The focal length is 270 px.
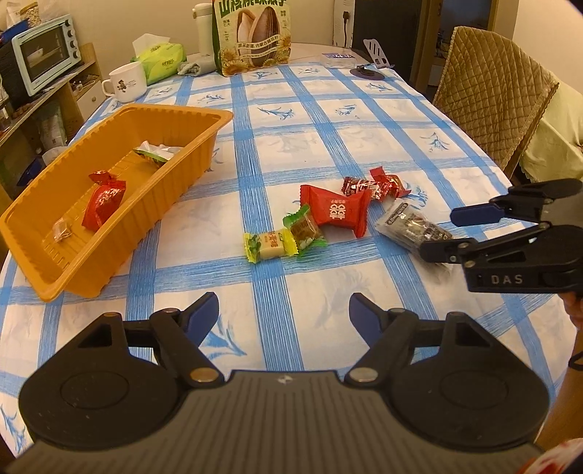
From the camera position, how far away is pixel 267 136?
0.367m

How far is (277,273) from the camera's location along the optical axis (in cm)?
22.9

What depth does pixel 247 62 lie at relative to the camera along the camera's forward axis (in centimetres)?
54.7

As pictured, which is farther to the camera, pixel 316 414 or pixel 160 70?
pixel 160 70

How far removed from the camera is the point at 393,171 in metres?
0.317

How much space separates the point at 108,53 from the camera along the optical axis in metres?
0.933

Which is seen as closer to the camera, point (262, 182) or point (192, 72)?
point (262, 182)

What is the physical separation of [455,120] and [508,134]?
240 mm

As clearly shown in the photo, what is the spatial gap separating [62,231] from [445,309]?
0.418 m

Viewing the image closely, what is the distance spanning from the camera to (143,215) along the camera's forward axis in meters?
0.230

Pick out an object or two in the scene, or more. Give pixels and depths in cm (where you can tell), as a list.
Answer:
- small brown sweet (61,230): 24.8 cm
- green sweet (304,229): 23.5 cm
- clear dark packet (411,227)
- yellow-green sweet (265,246): 23.4 cm
- large red packet (333,211): 24.0 cm
- orange tray (153,204): 23.8 cm

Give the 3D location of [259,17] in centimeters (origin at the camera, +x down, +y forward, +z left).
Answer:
(-47.9, 47.0, 5.6)

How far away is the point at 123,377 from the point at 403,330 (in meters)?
0.083

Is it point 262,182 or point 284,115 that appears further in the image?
point 284,115

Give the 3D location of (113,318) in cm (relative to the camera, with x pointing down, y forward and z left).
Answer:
(3.2, 8.1, 6.2)

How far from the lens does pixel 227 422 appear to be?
0.044 metres

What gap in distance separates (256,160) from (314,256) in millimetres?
155

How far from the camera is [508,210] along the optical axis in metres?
0.177
